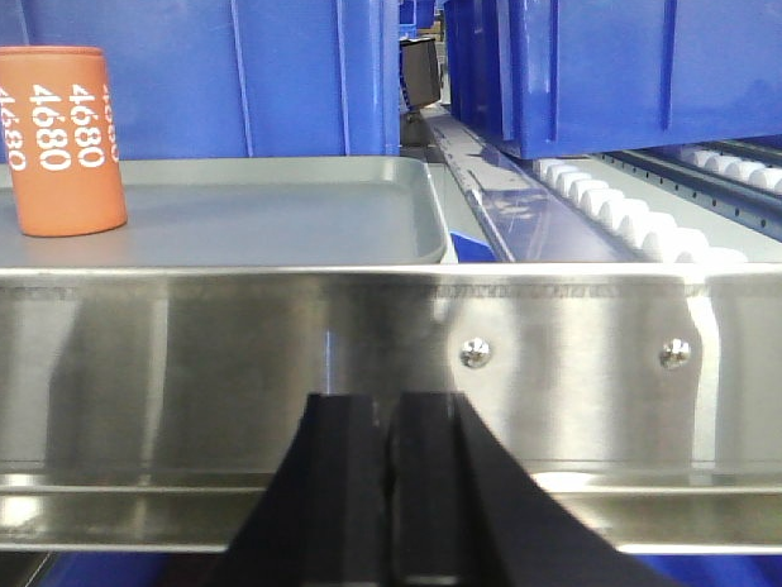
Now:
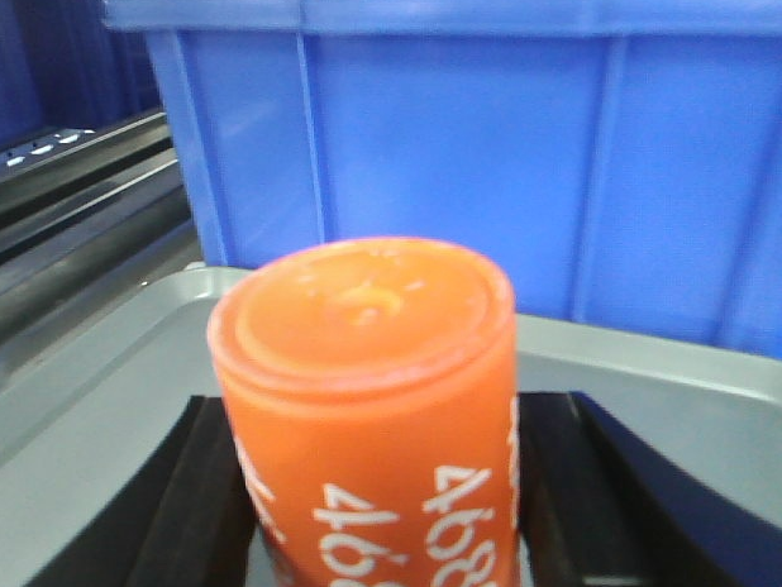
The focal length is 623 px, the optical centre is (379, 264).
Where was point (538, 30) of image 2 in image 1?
out of view
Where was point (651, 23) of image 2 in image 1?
out of view
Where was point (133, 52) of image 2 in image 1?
out of view
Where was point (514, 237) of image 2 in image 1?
[187, 95]
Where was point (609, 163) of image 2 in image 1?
[237, 26]
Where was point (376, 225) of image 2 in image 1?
hidden
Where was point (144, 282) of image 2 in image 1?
out of view
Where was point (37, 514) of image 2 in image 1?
out of view
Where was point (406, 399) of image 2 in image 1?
out of view
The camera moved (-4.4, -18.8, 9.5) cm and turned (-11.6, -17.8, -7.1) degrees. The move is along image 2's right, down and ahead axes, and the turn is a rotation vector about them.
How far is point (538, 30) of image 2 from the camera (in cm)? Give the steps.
Same point in image 1: out of view, so can't triangulate
Depth ~ 23.9 cm
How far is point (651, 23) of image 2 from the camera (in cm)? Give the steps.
Same point in image 1: out of view, so can't triangulate
Depth ~ 22.5 cm
